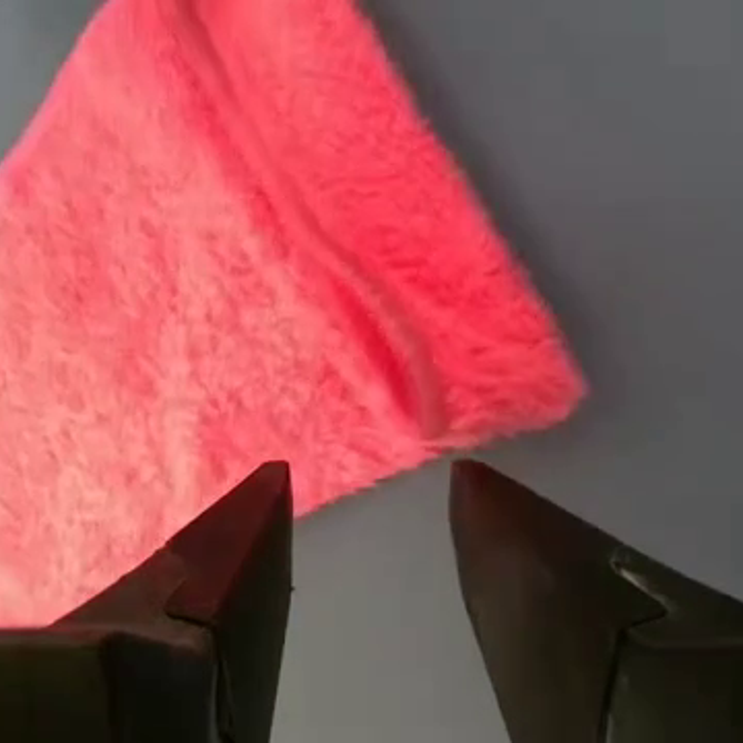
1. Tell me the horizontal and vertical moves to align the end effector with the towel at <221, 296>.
3.1 centimetres to the left and 1.9 centimetres up
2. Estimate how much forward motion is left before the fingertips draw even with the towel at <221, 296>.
Roughly 6.3 centimetres
